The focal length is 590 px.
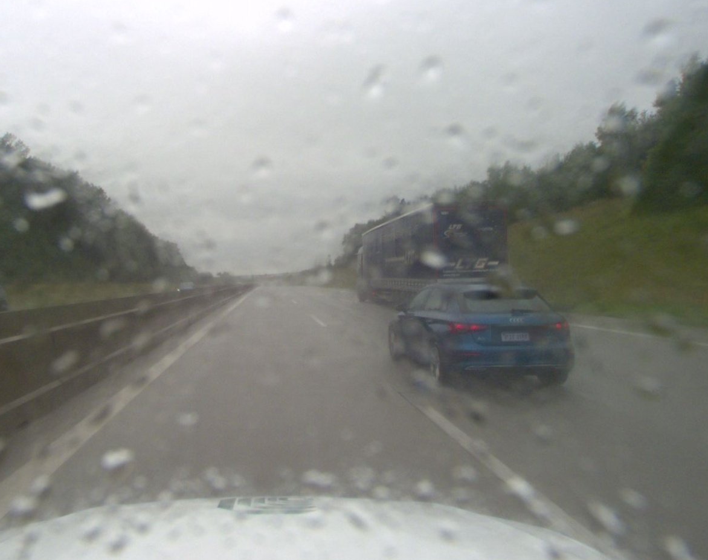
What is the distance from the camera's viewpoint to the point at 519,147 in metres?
18.1

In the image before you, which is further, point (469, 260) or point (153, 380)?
point (469, 260)

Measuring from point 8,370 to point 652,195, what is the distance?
134 feet

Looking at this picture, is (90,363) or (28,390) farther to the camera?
(90,363)

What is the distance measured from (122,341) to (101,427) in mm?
4846

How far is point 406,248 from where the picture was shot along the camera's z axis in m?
20.1

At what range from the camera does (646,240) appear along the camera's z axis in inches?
1367

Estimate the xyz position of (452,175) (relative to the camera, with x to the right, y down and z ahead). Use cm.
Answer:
(301, -341, 2002)

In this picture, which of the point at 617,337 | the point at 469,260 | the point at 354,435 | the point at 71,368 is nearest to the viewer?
the point at 354,435

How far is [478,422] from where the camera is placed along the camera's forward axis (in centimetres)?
618

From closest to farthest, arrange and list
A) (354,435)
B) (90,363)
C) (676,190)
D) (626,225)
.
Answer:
(354,435), (90,363), (676,190), (626,225)

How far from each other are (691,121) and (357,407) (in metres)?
37.1

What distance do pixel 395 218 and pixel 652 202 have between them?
25.8 metres

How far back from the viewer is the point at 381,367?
10.1 metres

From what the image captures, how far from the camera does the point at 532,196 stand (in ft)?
66.4

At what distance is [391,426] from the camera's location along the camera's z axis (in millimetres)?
6110

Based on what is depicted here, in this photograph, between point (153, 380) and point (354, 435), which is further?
point (153, 380)

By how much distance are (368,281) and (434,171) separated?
14.7m

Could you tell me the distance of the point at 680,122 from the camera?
36706 mm

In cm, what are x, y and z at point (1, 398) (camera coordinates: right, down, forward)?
(-349, 116, 528)

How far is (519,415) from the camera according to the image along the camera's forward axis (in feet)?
20.5

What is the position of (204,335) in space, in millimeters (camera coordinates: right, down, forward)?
(-4198, 1502, 15581)

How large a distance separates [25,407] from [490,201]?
666 inches
